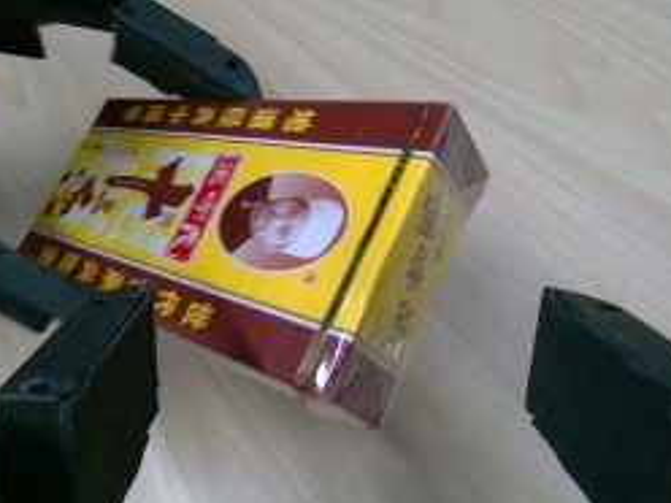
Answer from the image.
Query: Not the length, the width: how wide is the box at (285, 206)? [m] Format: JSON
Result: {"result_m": 0.057}
